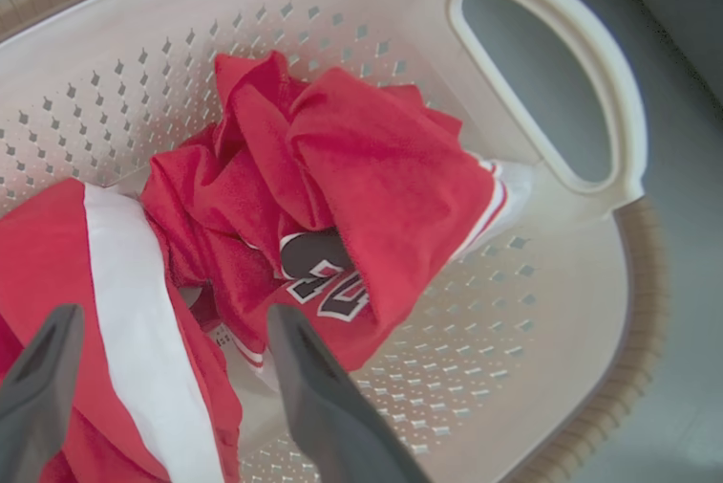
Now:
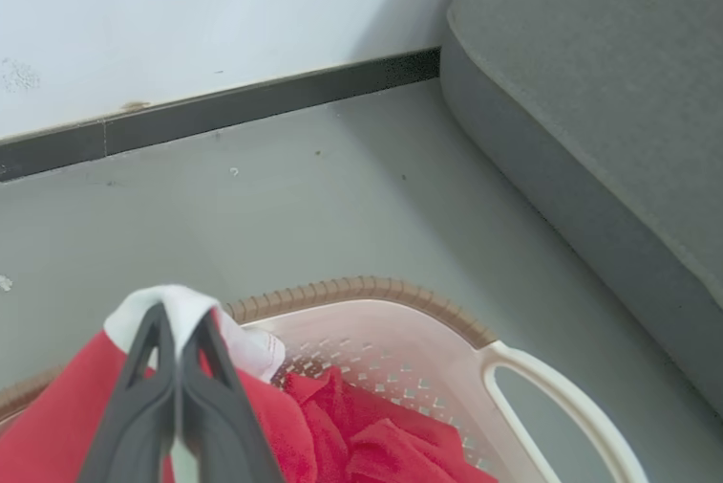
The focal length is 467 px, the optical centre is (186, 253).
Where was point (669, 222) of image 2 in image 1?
out of view
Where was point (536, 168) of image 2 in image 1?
out of view
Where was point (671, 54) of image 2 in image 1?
out of view
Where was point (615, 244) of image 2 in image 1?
out of view
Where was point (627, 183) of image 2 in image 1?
out of view
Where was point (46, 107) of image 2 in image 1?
out of view
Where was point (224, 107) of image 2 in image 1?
out of view
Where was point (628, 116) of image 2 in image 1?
out of view
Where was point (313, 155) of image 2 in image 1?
out of view
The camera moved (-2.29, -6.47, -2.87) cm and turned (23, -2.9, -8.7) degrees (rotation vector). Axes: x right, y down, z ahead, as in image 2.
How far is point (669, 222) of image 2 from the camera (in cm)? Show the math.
In image 1: out of view, so can't triangulate
Depth by eye ≈ 33.1 cm
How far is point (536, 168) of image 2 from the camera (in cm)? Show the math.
In image 1: out of view, so can't triangulate
Depth by eye ≈ 42.5 cm
